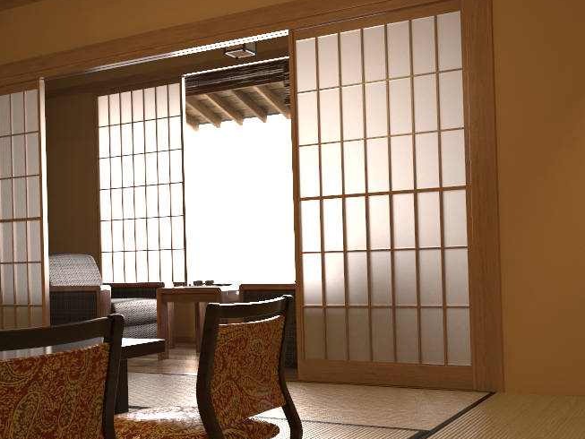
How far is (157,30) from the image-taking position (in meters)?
4.84

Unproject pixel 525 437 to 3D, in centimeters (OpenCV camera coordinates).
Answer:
(84, 78, 286)

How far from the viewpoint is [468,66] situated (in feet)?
13.0

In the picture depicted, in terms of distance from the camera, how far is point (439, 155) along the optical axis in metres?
4.05

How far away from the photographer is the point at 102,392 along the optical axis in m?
1.81

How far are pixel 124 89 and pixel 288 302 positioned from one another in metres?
4.98

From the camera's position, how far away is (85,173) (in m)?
7.31

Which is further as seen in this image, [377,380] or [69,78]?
[69,78]

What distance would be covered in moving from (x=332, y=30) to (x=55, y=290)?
9.14ft

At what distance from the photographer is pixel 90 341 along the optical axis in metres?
3.16

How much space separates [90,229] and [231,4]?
10.9ft

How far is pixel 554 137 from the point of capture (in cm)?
377

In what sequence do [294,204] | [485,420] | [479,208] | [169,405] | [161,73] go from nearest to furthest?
[485,420] < [169,405] < [479,208] < [294,204] < [161,73]

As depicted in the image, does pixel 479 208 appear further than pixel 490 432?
Yes

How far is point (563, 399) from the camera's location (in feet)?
11.8

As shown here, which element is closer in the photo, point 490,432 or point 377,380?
point 490,432

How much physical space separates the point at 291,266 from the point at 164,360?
779cm

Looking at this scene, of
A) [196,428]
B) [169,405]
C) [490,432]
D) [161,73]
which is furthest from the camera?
[161,73]

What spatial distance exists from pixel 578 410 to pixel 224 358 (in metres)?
1.78

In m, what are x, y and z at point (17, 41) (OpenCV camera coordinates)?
(-1.88, -1.22, 5.42)

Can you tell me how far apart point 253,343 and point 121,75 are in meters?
5.20

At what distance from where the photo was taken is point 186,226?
22.2 ft

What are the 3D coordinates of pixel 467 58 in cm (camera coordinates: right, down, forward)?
(85, -78, 397)
